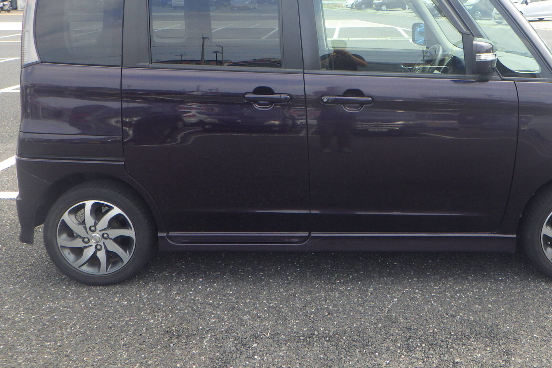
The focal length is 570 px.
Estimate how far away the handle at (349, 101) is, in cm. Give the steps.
Endpoints: (320, 100), (372, 101)
Actual size ≈ 24.4 cm
Apparent size = sqrt((372 - 320)^2 + (101 - 100)^2) = 52 px
Distance = focal length * actual size / apparent size = 570 * 24.4 / 52 = 267.5 cm
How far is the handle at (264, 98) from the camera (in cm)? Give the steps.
Endpoints: (244, 98), (290, 98)
Actual size ≈ 21.9 cm
Apparent size = 290 - 244 = 46 px
Distance = focal length * actual size / apparent size = 570 * 21.9 / 46 = 271.4 cm
